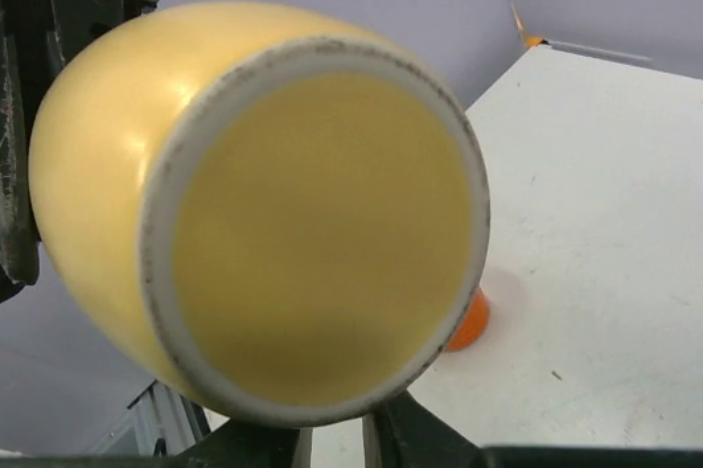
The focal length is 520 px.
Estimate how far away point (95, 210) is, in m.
0.075
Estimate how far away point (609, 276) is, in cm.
49.3
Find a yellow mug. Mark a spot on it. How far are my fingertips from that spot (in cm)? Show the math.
Where the fingertips would meet: at (339, 369), depth ~ 14.9 cm
Yellow mug: at (260, 187), depth ~ 7.1 cm
Ahead = object depth - fingertip depth = 7.1 - 14.9 = -7.8 cm
Right of the fingertips ~ -0.9 cm
Down from the fingertips ~ -3.5 cm
Total distance = sqrt(ahead**2 + right**2 + down**2) = sqrt((-7.8)**2 + (-0.9)**2 + (-3.5)**2) = 8.6 cm
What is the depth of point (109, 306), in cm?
7.8
